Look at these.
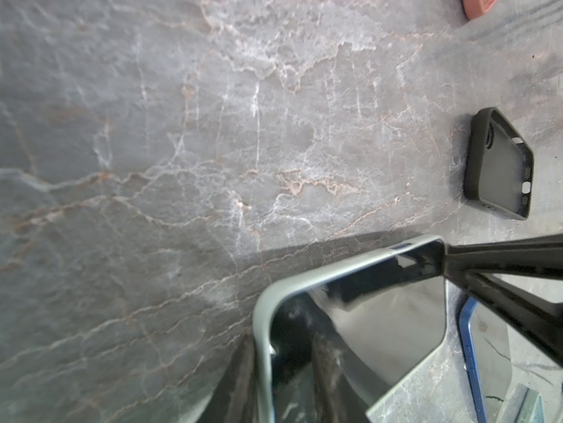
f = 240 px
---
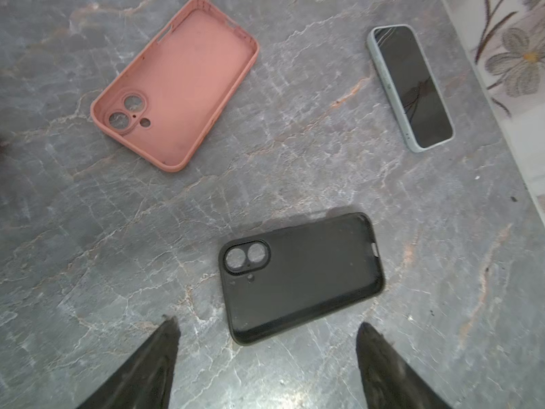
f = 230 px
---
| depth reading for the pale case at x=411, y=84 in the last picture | 0.279 m |
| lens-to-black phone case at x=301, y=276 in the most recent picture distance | 0.200 m |
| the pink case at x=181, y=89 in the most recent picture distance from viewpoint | 0.194 m |
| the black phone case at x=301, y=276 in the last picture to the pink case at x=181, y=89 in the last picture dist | 0.184 m |
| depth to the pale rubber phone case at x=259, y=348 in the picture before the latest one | 0.089 m |
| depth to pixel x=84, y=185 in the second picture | 0.162 m |
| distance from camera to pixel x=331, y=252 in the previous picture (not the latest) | 0.122 m |
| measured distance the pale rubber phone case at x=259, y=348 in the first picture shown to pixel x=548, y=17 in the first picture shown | 0.517 m |
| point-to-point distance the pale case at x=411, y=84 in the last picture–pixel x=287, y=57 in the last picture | 0.158 m |
